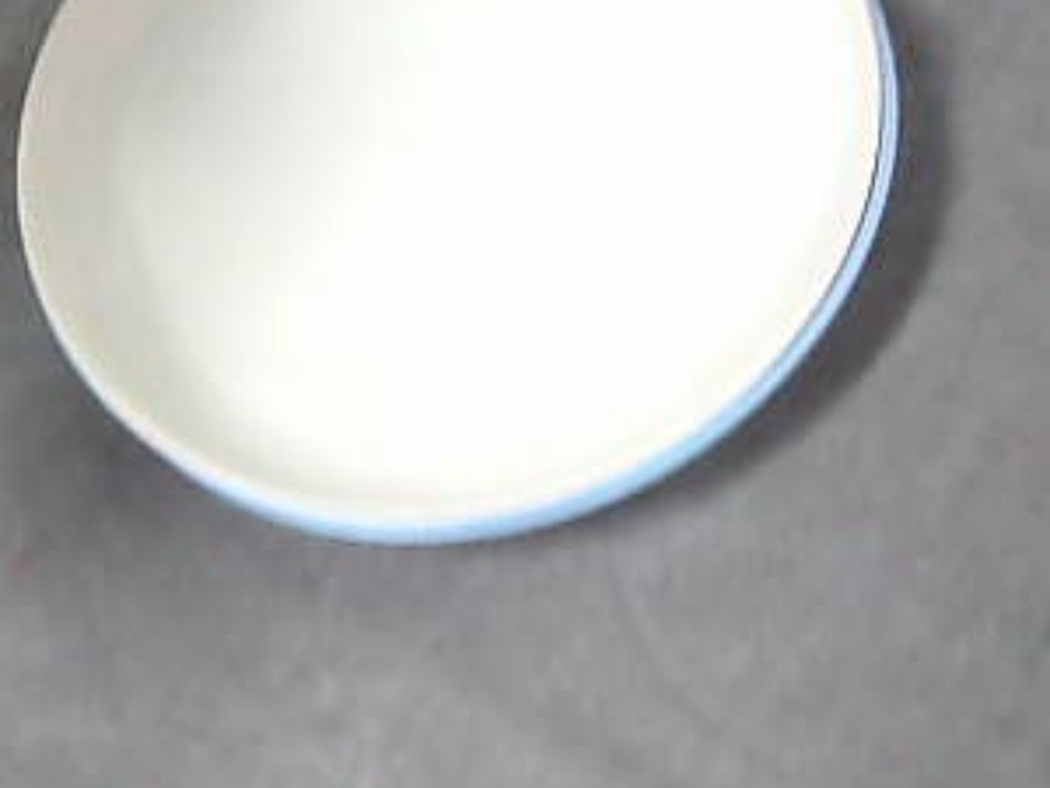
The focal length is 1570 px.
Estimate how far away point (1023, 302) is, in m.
0.351
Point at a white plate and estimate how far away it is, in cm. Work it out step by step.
Position in the image: (453, 145)
Endpoints: (19, 169), (890, 169)
Apparent size = 890 - 19 = 871 px
Real size ≈ 20.4 cm
Depth = focal length · real size / apparent size = 1570 · 20.4 / 871 = 36.8 cm
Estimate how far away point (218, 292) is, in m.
0.399
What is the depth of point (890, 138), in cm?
34.5
